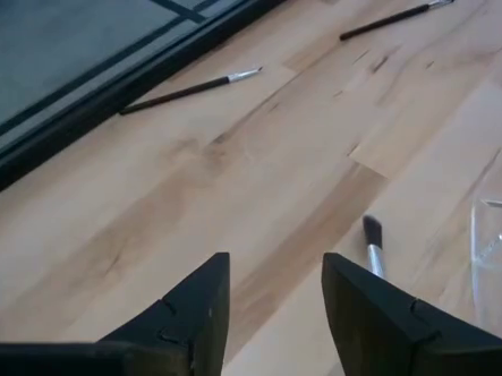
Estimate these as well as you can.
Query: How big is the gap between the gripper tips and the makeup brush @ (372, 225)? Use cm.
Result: The makeup brush @ (372, 225) is 15.8 cm away.
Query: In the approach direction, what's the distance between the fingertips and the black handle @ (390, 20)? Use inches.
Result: Roughly 13.0 in ahead of the tips.
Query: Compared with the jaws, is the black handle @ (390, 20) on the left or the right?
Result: For the black handle @ (390, 20), it's right.
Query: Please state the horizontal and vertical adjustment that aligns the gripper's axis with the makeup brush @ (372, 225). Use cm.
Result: It's 7.5 cm right and 4.1 cm down in the gripper's frame.
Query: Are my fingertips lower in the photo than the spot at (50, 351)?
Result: No.
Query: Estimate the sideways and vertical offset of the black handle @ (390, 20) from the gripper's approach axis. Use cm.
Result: The alignment correction needed for the black handle @ (390, 20) in the tool frame is 14.1 cm right and 10.9 cm up.
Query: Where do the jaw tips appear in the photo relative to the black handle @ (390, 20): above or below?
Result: In the photo, the jaw tips are below the black handle @ (390, 20).
